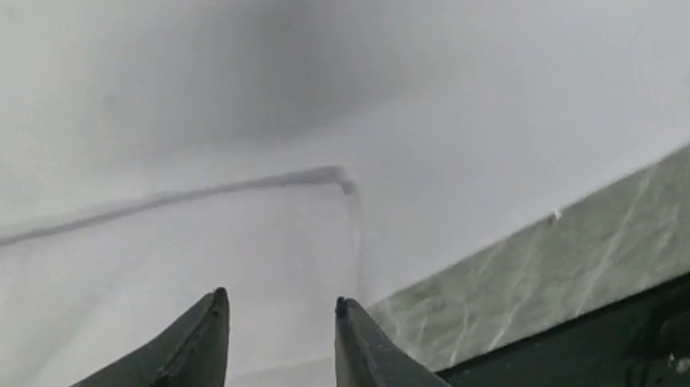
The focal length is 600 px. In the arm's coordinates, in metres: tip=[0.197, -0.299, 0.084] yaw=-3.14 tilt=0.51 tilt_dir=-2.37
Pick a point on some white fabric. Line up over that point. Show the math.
White fabric: at (59, 45)
Spot straight below the gripper: (213, 189)
Gap right in the picture ≈ -0.040 m
Gap up in the picture ≈ 0.052 m
Picture right, in the arm's axes = (cos(yaw), sin(yaw)) = (cos(-3.14), sin(-3.14)) = (-1.000, -0.002)
Picture up, in the arm's axes = (-sin(yaw), cos(yaw)) = (0.002, -1.000)
Move = gap right × picture right + gap up × picture up = -0.040 × (-1.000, -0.002) + 0.052 × (0.002, -1.000) = (0.040, -0.052) m
New position = tip + move = (0.197, -0.299) + (0.040, -0.052) = (0.237, -0.351) m
Distance to move = √(0.040² + (-0.052)²) = 0.066 m
Lined up before the move (within 0.02 m)? 0.066 ≥ 0.02, so no
